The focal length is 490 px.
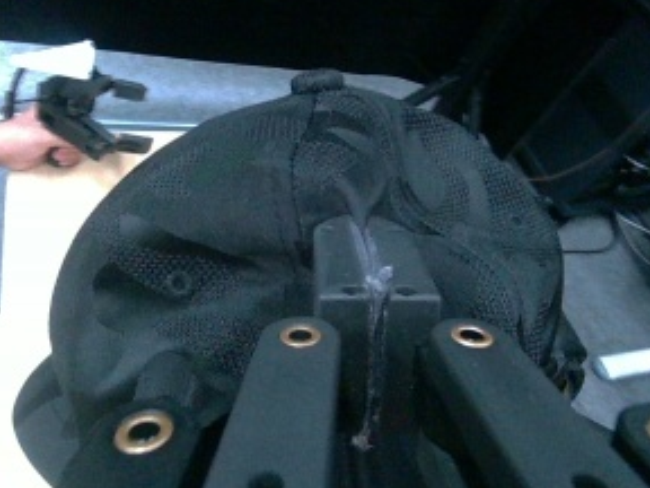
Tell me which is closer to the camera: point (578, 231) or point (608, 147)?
point (608, 147)

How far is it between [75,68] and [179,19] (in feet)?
3.356

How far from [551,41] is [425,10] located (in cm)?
40.9

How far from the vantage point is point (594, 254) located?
184.2 centimetres

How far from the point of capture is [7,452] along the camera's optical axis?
436mm

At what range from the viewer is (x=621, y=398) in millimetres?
1479

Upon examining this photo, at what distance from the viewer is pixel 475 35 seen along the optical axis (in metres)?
1.746

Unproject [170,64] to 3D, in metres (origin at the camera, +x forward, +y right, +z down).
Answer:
(1.562, -0.502, -0.582)

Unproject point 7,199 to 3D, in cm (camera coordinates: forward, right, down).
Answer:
(56.7, -37.7, -5.2)

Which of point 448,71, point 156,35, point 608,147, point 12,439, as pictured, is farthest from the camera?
point 448,71

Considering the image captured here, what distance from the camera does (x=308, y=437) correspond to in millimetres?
55

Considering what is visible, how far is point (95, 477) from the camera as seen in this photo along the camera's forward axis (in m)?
0.051

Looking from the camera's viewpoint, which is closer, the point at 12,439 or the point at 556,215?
the point at 12,439

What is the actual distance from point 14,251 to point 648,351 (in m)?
1.742

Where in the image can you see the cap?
(283, 227)

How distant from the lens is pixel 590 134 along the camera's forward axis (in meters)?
1.694

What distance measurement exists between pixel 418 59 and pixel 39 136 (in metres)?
1.523

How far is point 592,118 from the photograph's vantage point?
66.16 inches
